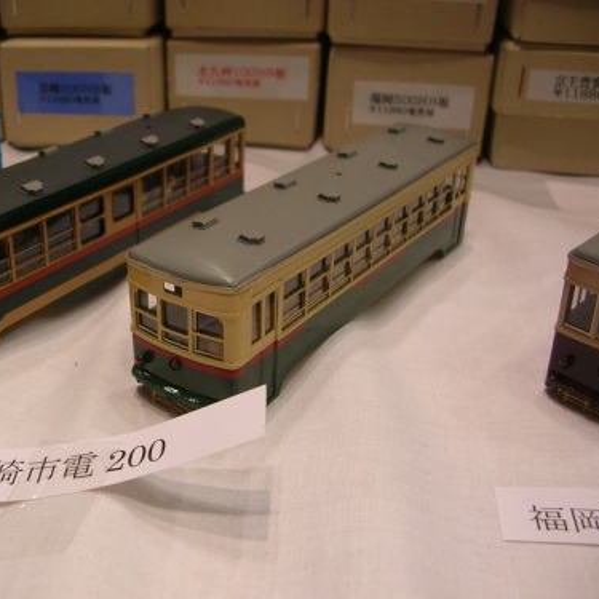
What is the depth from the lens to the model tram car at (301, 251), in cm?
21.5
